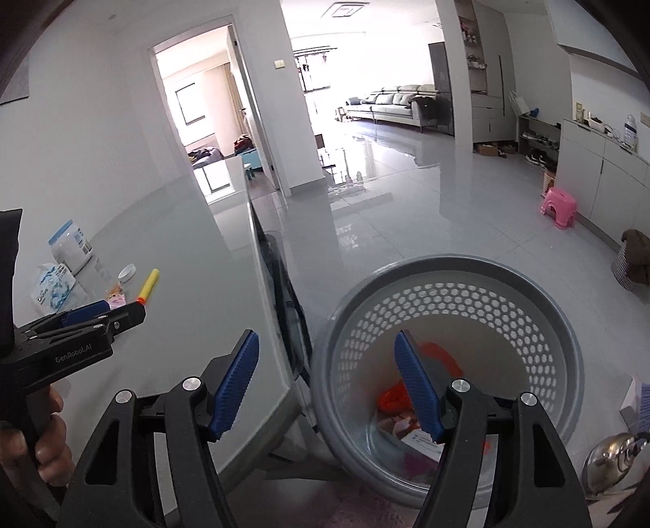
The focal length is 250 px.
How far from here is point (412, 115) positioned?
135.99 inches

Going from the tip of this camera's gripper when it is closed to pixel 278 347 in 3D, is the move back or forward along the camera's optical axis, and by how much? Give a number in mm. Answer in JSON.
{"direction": "forward", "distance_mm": 77}

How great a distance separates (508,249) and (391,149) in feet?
7.775

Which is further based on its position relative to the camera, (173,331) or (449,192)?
(449,192)

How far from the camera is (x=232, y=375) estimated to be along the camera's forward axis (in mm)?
85

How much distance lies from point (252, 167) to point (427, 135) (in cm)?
288.4

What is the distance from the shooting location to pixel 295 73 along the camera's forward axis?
63.85 inches

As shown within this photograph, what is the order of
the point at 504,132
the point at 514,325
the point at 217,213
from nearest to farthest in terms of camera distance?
the point at 514,325, the point at 217,213, the point at 504,132

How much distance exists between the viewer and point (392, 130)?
3954mm

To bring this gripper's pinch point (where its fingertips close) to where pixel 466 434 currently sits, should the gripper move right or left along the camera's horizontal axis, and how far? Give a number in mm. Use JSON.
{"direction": "right", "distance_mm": 38}

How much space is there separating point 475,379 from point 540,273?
49.23 inches

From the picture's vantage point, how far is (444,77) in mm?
2617

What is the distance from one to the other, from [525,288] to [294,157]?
2.300 metres

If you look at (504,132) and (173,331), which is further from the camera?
(504,132)

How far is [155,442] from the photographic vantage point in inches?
5.39

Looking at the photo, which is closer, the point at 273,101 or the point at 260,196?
the point at 273,101

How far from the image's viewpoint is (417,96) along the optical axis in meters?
3.133

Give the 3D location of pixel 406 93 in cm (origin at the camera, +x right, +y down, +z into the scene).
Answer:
(164.4, -379.0, 392.2)

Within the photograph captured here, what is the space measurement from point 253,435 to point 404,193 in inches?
82.88

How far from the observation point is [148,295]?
298mm

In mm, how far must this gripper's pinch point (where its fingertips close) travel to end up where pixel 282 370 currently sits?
78

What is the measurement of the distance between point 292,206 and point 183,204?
5.394 feet

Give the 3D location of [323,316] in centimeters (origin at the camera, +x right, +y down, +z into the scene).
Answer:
(-1.0, 18.6, 117.8)

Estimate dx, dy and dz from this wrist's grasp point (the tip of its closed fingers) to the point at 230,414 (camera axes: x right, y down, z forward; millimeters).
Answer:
(-35, 13, -54)

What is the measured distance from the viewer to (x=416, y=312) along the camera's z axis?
1.028 ft

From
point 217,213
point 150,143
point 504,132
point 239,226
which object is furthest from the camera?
point 504,132

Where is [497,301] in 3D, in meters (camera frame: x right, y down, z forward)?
(0.204, 0.028, 0.247)
